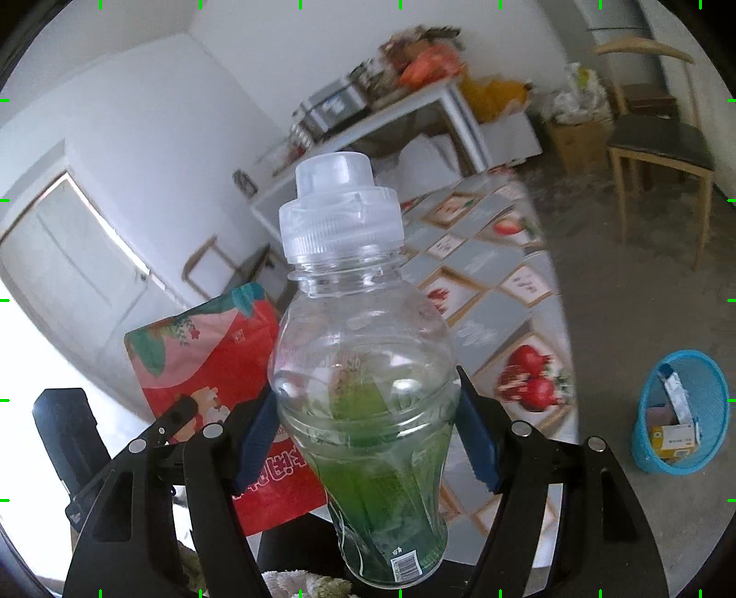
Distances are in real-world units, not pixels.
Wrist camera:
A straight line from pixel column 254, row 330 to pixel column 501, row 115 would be 72.0 inches long.
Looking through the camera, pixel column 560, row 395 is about 9.5 inches away.
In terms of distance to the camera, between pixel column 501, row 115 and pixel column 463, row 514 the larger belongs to pixel column 501, row 115.
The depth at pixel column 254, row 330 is 8.4 inches.
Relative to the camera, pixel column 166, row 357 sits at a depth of 7.5 inches.
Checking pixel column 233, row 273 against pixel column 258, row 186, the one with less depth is pixel column 258, row 186.
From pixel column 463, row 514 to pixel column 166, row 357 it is 11.8 inches.
